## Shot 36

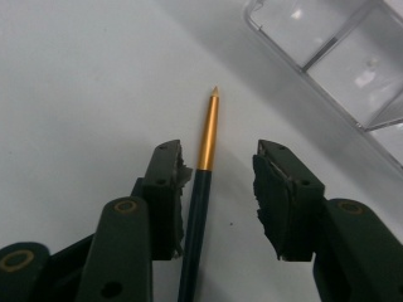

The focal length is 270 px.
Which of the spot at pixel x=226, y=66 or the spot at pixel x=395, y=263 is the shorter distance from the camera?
The spot at pixel x=395, y=263
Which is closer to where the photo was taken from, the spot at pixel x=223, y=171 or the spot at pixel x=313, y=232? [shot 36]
The spot at pixel x=313, y=232
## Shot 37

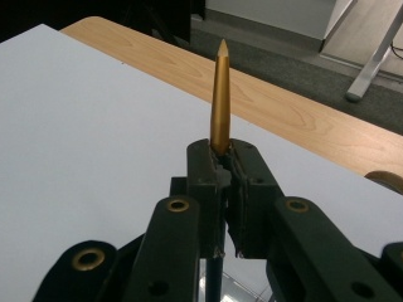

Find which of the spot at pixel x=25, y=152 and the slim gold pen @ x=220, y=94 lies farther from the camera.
The spot at pixel x=25, y=152
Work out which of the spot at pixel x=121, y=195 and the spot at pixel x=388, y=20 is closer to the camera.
The spot at pixel x=121, y=195
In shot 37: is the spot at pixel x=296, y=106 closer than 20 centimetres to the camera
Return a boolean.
False
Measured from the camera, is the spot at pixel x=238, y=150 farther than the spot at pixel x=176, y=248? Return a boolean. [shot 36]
True
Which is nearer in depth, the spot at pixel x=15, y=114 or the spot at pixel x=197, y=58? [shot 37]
The spot at pixel x=15, y=114
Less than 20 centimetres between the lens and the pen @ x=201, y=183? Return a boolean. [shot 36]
True
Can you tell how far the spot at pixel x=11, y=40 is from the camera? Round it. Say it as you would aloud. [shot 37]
Forty-one centimetres
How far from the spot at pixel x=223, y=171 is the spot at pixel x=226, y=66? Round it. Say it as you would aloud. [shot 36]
Five centimetres
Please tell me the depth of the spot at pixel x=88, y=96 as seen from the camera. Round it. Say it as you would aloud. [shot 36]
Fourteen centimetres
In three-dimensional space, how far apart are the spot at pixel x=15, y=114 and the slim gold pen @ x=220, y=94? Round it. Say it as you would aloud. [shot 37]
Thirty-one centimetres
